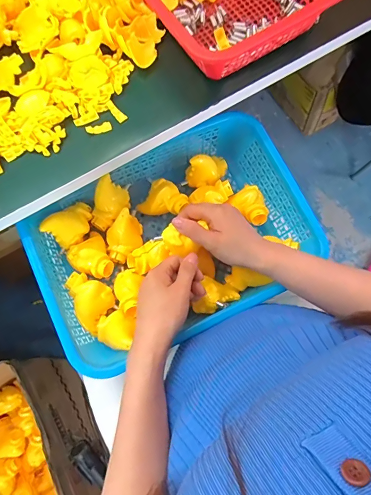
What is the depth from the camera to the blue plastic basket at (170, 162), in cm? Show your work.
Opposite edges: (47, 307), (296, 180)
Physical size parallel to the image plane ≈ 38.1 cm
Size in the image = √((296 - 47)² + (307 - 180)²) = 280 px
Focal length ≈ 350 px
Depth = focal length × physical size / size in the image = 350 × 38.1 / 280 = 47.6 cm
